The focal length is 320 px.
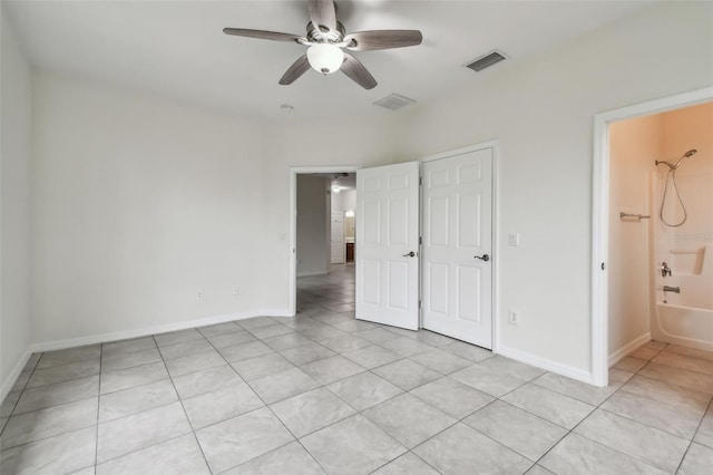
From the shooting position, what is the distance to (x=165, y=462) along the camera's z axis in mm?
1662

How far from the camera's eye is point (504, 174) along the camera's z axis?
10.1 feet

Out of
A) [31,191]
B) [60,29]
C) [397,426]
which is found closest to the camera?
[397,426]

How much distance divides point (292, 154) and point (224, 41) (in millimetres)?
1906

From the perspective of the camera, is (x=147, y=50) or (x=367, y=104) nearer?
(x=147, y=50)

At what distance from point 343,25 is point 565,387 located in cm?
326

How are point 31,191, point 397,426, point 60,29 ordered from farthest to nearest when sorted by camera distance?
1. point 31,191
2. point 60,29
3. point 397,426

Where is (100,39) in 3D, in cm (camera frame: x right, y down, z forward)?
(-212, -164, 263)

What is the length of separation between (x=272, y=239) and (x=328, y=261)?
4.80 metres

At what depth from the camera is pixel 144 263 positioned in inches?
146

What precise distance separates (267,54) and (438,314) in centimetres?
321

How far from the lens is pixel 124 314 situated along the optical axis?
11.8ft

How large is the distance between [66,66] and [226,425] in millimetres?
3587

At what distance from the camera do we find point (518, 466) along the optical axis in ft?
5.35

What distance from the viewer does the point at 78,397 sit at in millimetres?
2328

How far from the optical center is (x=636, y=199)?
333 cm

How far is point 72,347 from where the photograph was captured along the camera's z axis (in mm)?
3303

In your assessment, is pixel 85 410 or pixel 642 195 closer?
pixel 85 410

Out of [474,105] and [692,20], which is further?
[474,105]

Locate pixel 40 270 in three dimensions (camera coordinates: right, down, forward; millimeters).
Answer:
(-3142, 327, 3164)

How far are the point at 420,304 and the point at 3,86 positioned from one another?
4.22m

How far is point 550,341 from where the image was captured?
2766 mm

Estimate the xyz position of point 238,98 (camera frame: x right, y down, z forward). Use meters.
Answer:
(-1.39, -1.64, 3.76)
